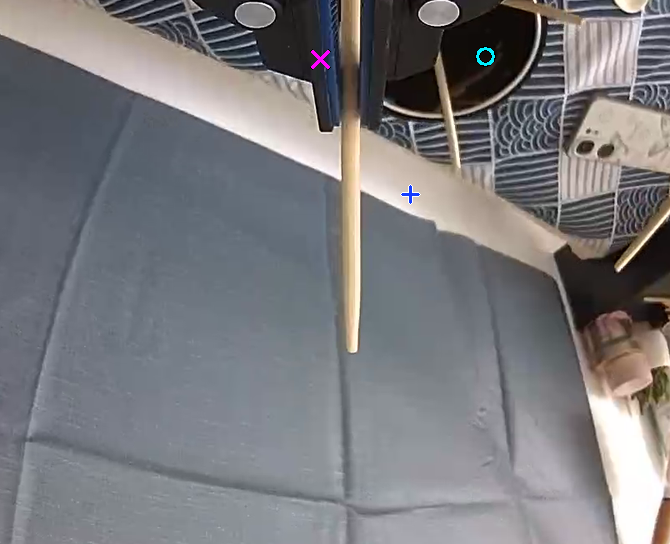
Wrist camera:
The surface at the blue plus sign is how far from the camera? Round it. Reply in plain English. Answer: From the viewpoint of this photo, the surface at the blue plus sign is 21in away.
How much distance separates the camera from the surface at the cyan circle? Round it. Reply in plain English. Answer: In camera coordinates, the surface at the cyan circle has a depth of 10in.
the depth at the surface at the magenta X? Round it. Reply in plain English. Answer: In camera coordinates, the surface at the magenta X has a depth of 4in.
